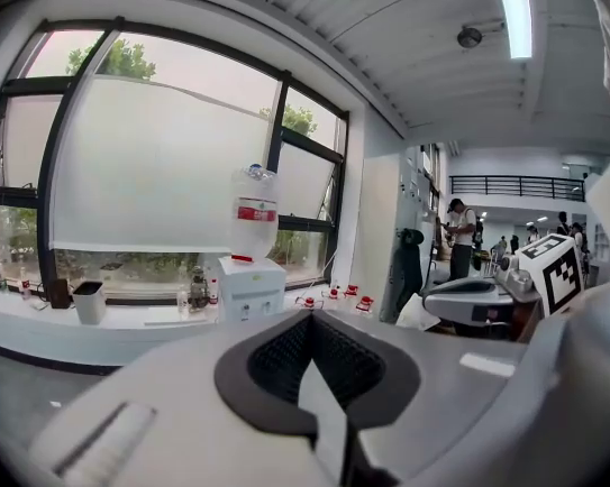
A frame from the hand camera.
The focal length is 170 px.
Q: Depth estimate for point (326, 158), please. Roughly is fine.
A: Around 175 cm.
Q: Give me the range from the camera to point (196, 140). Roughly is fine.
A: Around 101 cm.
Q: How much farther away does point (452, 165) sit than point (236, 195)? Roughly is fine.
A: Around 455 cm.
Q: Does point (344, 187) appear closer to the camera than point (199, 170) in this picture? Answer yes or no.
A: No.
Q: What's the range from the camera to point (461, 204)? Roughly is fine.
A: Around 195 cm.
